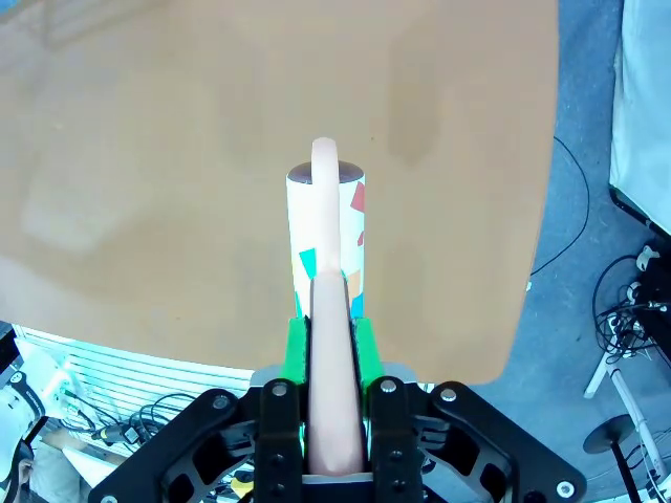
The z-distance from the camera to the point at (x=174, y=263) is 0.470 m.
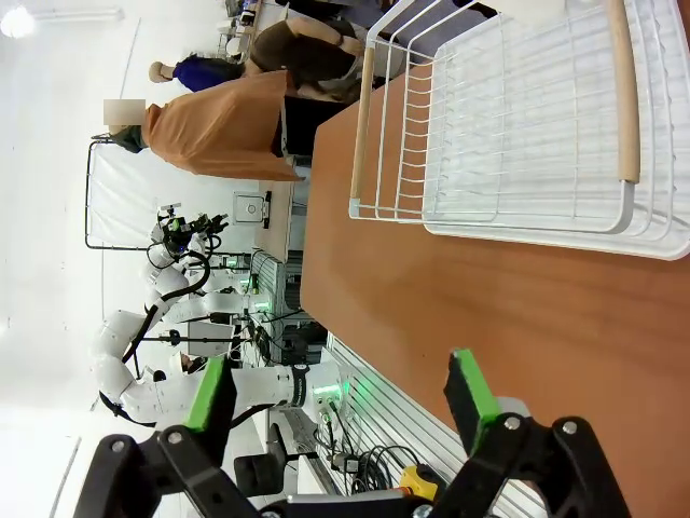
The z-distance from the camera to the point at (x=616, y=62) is 0.185 m.
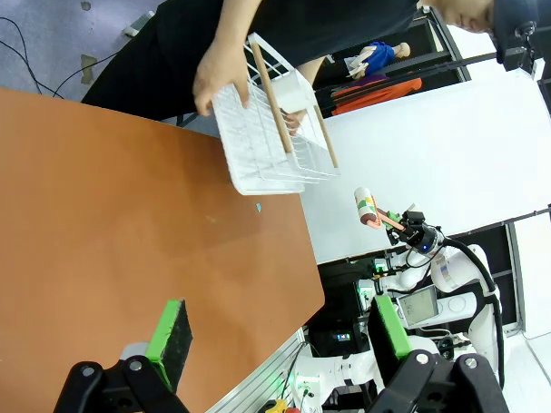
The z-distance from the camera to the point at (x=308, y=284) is 1.102 m.
